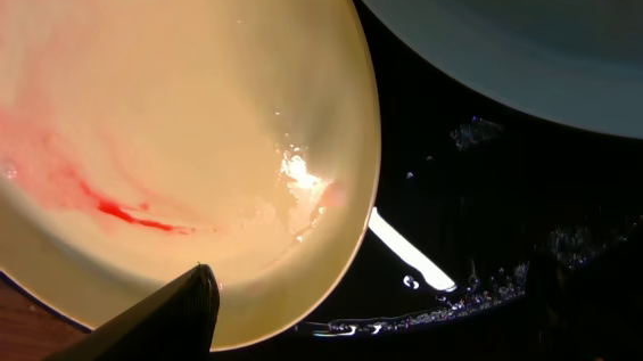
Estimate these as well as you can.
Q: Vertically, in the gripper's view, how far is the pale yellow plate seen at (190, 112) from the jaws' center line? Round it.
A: Up by 0.03 m.
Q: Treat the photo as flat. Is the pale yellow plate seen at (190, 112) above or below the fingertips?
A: Above.
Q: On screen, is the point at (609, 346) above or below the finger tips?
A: Below.
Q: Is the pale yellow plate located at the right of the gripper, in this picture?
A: No.
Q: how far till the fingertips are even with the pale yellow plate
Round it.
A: Roughly 0.05 m.
